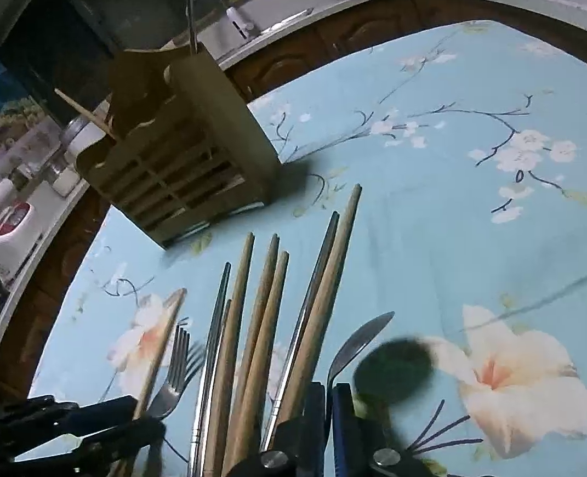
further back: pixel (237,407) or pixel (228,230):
Pixel (228,230).
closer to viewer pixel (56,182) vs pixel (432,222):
Pixel (432,222).
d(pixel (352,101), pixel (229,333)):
27.2 cm.
